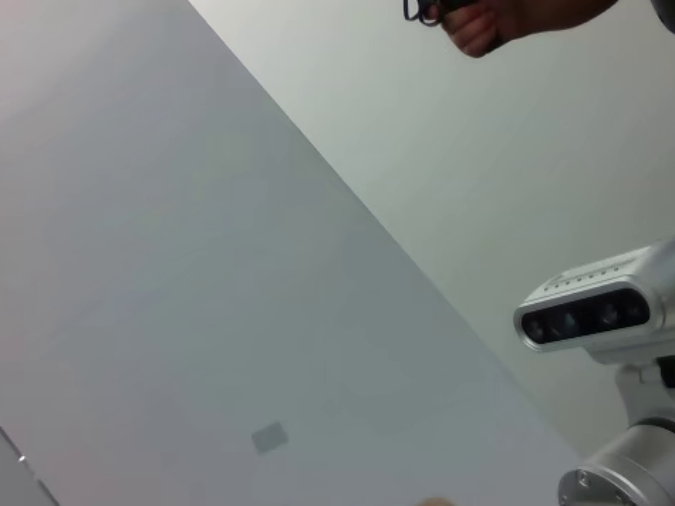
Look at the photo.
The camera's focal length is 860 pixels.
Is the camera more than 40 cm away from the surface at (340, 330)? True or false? True
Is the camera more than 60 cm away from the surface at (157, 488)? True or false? True
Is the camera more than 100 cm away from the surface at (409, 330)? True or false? False
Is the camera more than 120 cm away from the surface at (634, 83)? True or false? True
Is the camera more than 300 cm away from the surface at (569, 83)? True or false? False
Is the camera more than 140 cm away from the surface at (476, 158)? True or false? True
